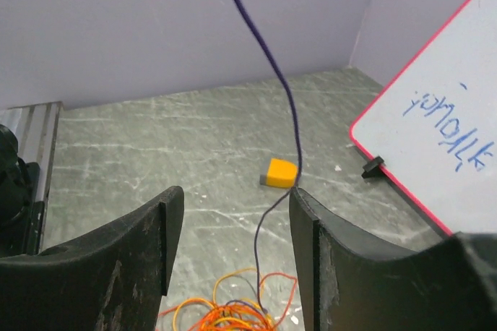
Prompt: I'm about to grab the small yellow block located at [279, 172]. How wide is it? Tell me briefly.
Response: roughly 2 inches

